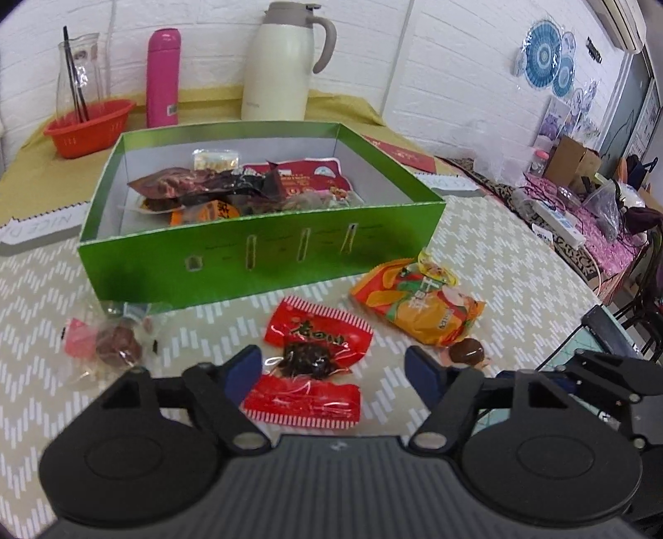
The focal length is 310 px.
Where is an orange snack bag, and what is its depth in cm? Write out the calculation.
Location: (413, 292)
Endpoints: (377, 266), (470, 329)
Size in the image = √((470 - 377)² + (329 - 266)²) = 112 px
Real size ≈ 8.8 cm
Depth = focal length × real size / size in the image = 310 × 8.8 / 112 = 24.4 cm
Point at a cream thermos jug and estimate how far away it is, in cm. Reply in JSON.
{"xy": [279, 62], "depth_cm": 44.7}
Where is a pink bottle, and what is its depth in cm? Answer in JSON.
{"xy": [164, 45], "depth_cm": 34.6}
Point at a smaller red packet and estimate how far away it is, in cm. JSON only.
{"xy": [300, 401], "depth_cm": 16.0}
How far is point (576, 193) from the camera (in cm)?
109.6
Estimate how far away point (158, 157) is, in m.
0.288
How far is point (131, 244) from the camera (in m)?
0.143
